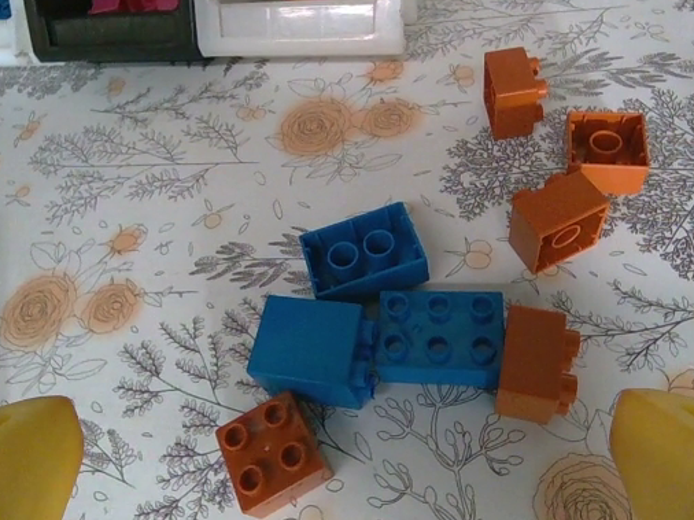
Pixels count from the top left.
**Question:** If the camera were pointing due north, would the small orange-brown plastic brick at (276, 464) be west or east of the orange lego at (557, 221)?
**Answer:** west

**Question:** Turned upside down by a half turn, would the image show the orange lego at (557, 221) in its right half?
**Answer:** no

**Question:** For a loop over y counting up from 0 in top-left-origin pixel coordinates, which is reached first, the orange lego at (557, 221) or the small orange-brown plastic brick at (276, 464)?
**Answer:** the orange lego

